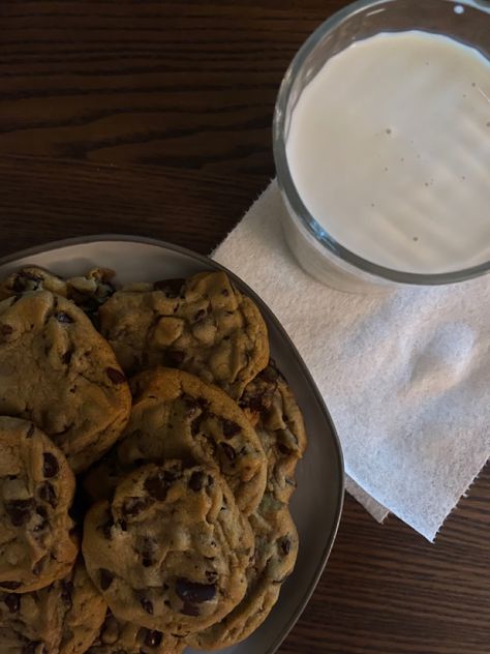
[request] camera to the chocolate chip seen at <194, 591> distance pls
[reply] 44.9 centimetres
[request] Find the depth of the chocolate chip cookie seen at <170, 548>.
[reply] 45.0 centimetres
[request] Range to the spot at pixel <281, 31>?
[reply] 54.4 centimetres
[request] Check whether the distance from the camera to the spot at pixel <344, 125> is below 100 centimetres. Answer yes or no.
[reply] yes
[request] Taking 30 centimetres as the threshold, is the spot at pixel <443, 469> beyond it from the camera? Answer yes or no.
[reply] yes
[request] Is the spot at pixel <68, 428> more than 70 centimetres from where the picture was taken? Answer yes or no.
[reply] no
